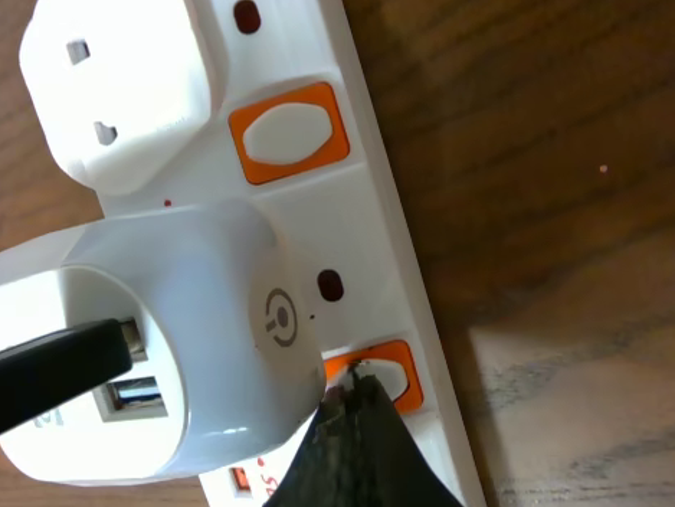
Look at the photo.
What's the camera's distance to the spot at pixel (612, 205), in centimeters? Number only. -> 9.5
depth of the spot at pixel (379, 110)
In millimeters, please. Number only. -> 108
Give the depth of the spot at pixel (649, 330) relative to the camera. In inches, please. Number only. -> 3.9
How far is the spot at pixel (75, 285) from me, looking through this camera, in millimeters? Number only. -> 73
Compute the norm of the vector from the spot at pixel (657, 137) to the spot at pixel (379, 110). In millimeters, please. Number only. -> 56
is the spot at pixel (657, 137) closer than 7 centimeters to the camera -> No.
